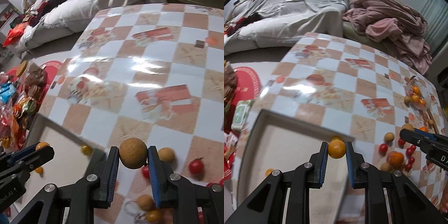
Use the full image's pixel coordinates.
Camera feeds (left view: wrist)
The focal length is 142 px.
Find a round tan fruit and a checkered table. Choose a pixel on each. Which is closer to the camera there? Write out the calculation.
Round tan fruit: pixel (133, 153), depth ~ 10.9 cm
Checkered table: pixel (147, 69), depth ~ 26.5 cm
Compare the depths: 10.9 < 26.5
Closer: round tan fruit
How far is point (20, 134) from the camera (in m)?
0.532
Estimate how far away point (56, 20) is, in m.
1.031
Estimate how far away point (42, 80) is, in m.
0.692
